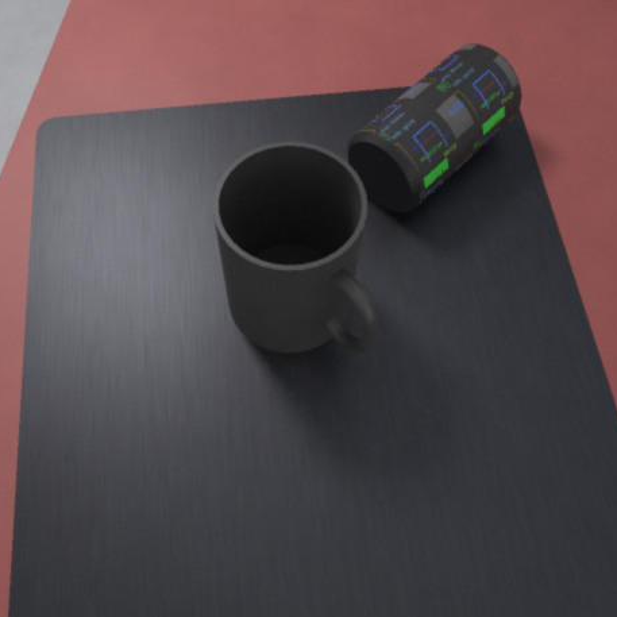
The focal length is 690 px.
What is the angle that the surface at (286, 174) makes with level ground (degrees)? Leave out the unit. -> 90
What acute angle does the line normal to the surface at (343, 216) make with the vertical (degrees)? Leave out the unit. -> 90
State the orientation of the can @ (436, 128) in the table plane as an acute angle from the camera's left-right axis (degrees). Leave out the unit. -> 46
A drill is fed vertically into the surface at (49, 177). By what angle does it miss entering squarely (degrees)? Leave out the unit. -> 0
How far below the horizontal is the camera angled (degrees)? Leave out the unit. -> 64
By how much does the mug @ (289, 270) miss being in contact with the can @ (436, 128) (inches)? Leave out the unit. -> 2.2
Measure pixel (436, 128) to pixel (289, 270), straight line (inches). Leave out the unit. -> 6.9
